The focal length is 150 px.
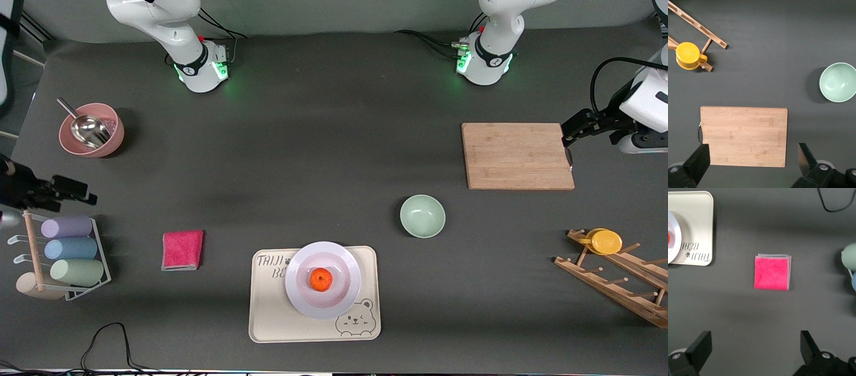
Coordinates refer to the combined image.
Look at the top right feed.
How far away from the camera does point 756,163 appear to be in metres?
0.598

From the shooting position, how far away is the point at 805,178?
86 mm

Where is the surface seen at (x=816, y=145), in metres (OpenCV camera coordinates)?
(0.216, 0.204, 0.592)

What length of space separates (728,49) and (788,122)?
1.157 ft

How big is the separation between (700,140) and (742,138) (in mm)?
170

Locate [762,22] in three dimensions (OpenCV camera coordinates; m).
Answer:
(0.002, -0.254, 0.541)

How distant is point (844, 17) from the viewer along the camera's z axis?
529mm

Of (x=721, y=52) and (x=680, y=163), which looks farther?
(x=680, y=163)

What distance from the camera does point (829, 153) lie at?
1.950ft

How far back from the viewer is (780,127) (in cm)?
57.5

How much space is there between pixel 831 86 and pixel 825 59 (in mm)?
101

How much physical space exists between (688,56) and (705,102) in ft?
0.627

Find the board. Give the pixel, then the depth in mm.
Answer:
(744, 135), 585 mm

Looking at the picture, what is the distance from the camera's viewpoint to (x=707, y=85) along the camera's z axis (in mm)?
576

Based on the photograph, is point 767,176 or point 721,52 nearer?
point 721,52

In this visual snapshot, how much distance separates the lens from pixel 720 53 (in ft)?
1.836

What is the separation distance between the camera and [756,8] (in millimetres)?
535

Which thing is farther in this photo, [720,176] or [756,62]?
[720,176]
